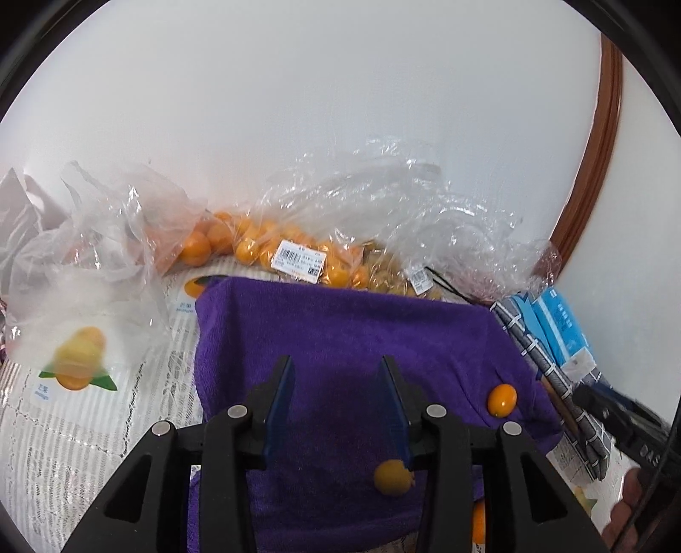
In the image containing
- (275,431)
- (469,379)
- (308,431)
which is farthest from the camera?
(469,379)

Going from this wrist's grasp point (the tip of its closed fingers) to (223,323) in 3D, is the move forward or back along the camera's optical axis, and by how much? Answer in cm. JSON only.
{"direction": "forward", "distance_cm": 5.1}

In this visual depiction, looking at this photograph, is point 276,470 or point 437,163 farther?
point 437,163

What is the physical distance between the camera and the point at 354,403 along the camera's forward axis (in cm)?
19.4

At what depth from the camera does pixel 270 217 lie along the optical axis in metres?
0.308

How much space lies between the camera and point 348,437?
170 mm

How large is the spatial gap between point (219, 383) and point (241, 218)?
222mm

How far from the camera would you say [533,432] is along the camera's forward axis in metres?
0.198

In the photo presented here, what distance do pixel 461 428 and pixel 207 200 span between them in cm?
37.6

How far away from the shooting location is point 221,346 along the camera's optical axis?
0.166 m

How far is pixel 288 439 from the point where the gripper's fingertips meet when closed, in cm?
7.6

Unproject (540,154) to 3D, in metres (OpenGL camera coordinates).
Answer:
(0.429, 0.295, -0.361)

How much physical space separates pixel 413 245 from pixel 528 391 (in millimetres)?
249

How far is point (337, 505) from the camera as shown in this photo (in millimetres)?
127

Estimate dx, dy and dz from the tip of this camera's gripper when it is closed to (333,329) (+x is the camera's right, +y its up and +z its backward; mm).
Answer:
(-2, 2, -119)

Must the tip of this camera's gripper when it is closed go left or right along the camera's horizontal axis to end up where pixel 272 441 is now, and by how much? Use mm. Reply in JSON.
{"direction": "left", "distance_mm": 20}

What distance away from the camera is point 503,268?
453 mm

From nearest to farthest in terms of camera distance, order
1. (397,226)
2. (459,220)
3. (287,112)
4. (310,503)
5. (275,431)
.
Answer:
(275,431) → (310,503) → (287,112) → (397,226) → (459,220)

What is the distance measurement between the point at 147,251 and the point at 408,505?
247mm

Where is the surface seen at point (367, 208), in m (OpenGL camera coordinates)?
(0.044, 0.119, -0.346)

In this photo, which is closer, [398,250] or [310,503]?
[310,503]

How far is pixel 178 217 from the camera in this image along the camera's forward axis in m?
0.225

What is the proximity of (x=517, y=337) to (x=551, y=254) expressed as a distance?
1.097 feet

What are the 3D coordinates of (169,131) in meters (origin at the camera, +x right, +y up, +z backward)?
(-0.225, 0.221, -0.248)

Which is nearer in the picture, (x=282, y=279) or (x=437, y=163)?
(x=282, y=279)

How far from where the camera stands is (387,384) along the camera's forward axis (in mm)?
95

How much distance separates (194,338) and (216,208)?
0.651 feet
